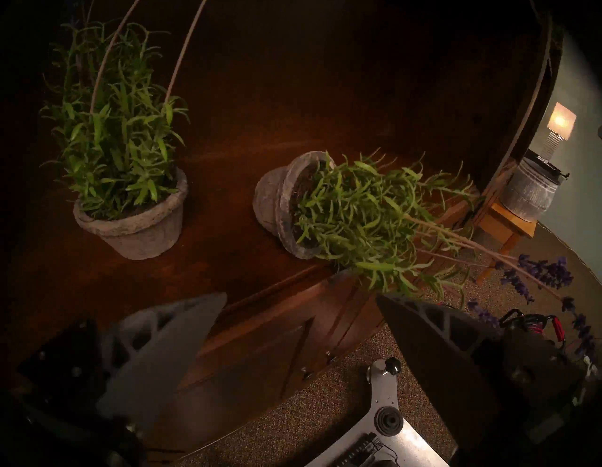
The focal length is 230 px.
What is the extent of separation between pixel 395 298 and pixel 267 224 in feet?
0.469

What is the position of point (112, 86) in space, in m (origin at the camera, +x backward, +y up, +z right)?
(-0.116, 0.091, -0.117)

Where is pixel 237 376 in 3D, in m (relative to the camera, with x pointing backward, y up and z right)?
(-0.249, -0.167, -0.072)

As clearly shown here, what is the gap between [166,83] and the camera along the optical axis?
27.7cm

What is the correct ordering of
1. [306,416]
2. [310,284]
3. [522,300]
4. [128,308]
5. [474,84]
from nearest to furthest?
[128,308] → [310,284] → [474,84] → [306,416] → [522,300]

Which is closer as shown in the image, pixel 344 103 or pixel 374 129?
pixel 344 103

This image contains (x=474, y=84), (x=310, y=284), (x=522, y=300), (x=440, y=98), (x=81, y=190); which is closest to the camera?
(x=81, y=190)

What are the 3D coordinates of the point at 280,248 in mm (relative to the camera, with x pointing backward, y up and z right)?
(-243, -17, -20)

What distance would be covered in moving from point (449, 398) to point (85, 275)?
27.1 cm

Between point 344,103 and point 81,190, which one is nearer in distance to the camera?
point 81,190

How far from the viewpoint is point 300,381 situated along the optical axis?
572 millimetres

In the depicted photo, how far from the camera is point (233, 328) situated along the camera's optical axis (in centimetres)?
17.8

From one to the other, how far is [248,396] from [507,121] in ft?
2.317

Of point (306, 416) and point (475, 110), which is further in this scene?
point (306, 416)

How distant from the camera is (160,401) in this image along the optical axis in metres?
0.061

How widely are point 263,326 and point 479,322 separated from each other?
0.167m

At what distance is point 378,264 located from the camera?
0.148 metres

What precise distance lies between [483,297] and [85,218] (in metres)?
1.737

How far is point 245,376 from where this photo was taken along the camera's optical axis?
266 millimetres

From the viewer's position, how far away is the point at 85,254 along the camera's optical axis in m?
0.193

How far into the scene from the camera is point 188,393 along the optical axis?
0.659ft

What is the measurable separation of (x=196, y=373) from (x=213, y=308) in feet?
0.432

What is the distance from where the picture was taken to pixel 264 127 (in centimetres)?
40.9
